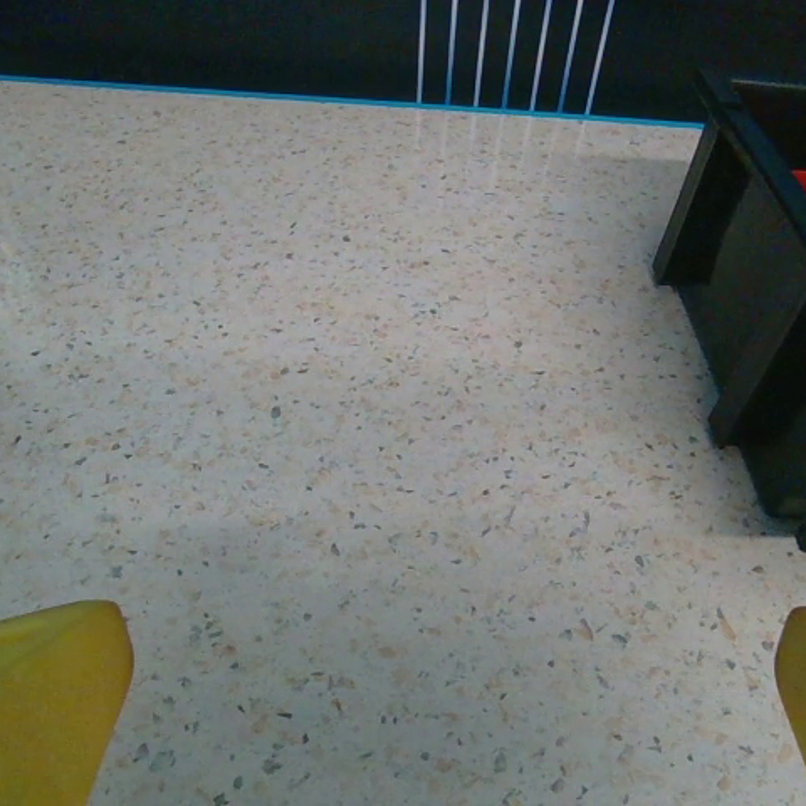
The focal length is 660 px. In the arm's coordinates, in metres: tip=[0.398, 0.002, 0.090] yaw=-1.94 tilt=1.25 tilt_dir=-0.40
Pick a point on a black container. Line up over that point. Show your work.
Black container: at (774, 298)
Where the gripper would land: (420, 789)
Error right in the picture ≈ 0.100 m
Error up in the picture ≈ 0.122 m
Picture right, in the arm's axes = (cos(yaw), sin(yaw)) = (cos(-1.94), sin(-1.94)) = (-0.361, -0.933)
Picture up, in the arm's axes = (-sin(yaw), cos(yaw)) = (0.933, -0.361)
Move = error right × picture right + error up × picture up = 0.100 × (-0.361, -0.933) + 0.122 × (0.933, -0.361) = (0.078, -0.137) m
Target = tip + move = (0.398, 0.002) + (0.078, -0.137) = (0.476, -0.135) m
Length of the move = √(0.078² + (-0.137)²) = 0.158 m
Lined up already (within 0.02 m)? 0.158 ≥ 0.02, so no
